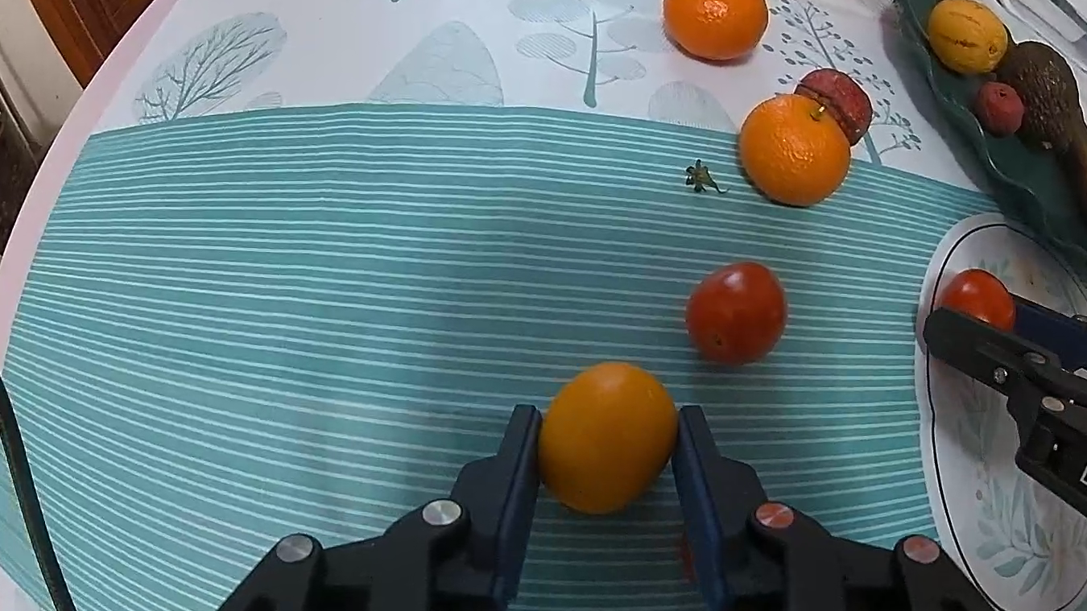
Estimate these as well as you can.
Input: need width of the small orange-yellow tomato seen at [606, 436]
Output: 3.5 cm, roughly.
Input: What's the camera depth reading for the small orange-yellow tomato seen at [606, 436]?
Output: Close to 10.0 cm.
